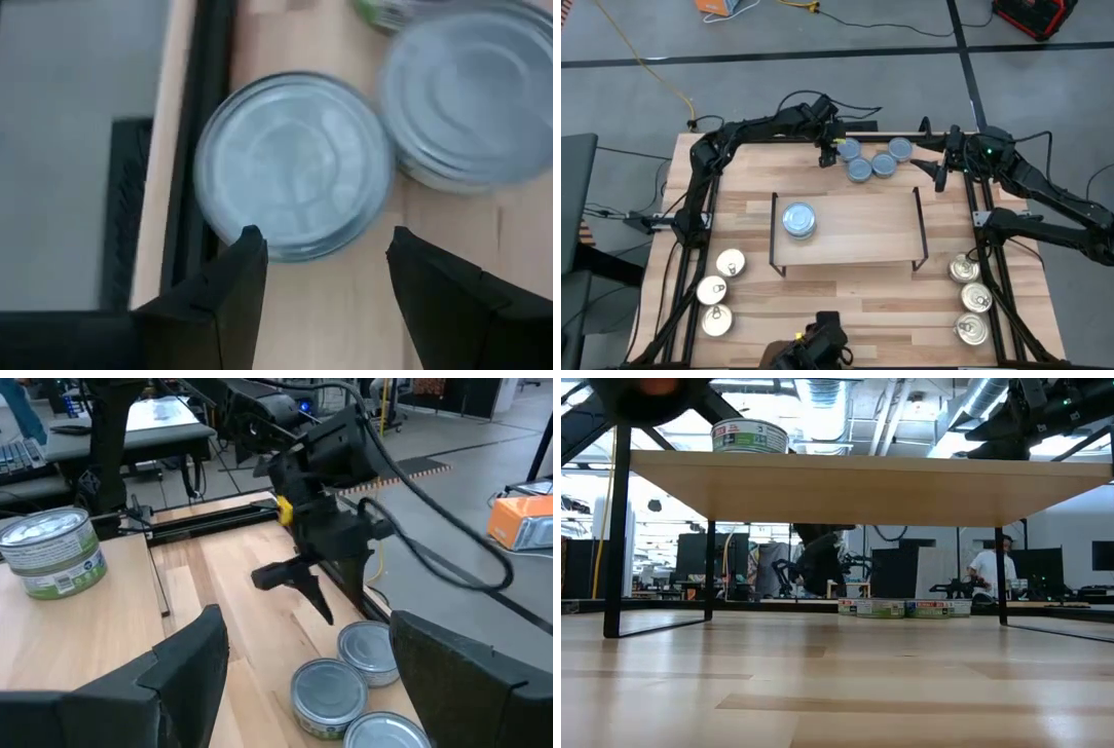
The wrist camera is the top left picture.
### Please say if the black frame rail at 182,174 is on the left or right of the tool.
left

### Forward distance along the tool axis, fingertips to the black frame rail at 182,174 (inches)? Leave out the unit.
2.6

